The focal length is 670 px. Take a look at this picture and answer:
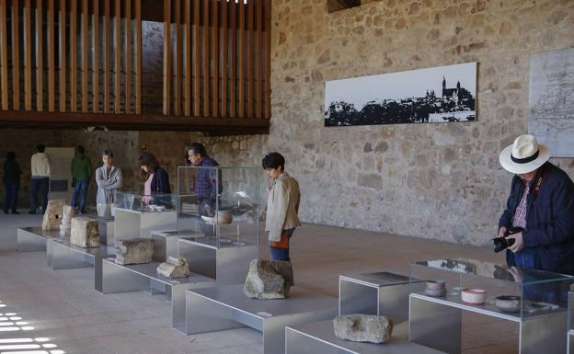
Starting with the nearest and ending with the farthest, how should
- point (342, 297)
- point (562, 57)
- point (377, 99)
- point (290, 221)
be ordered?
1. point (342, 297)
2. point (290, 221)
3. point (562, 57)
4. point (377, 99)

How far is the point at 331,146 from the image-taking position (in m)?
11.9

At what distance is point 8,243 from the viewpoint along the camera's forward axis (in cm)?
953

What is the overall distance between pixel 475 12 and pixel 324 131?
3.71 metres

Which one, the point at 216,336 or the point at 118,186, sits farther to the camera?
the point at 118,186

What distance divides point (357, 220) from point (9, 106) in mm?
6004

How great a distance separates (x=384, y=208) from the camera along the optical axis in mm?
10773

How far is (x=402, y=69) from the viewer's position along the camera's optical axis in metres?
10.4

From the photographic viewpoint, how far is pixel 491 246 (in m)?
9.09

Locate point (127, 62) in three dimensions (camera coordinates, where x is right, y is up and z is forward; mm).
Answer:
(-2789, 2009, 11727)

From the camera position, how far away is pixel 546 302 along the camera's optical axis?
11.0ft

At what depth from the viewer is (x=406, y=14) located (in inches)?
409

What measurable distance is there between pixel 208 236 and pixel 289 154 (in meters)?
7.33

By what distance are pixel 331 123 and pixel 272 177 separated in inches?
237

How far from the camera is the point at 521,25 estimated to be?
28.4ft

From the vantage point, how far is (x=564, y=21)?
8133 millimetres

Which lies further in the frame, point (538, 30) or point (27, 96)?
point (27, 96)

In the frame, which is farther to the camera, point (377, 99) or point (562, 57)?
point (377, 99)

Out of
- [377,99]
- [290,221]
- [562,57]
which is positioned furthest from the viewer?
[377,99]

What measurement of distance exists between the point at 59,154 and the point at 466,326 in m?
13.0

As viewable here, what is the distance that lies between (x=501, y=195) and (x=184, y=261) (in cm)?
497

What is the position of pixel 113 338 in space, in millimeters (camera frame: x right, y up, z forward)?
(-1211, -1131, 4688)

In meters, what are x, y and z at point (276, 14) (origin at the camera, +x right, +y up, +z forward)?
(-0.21, 3.20, 13.18)
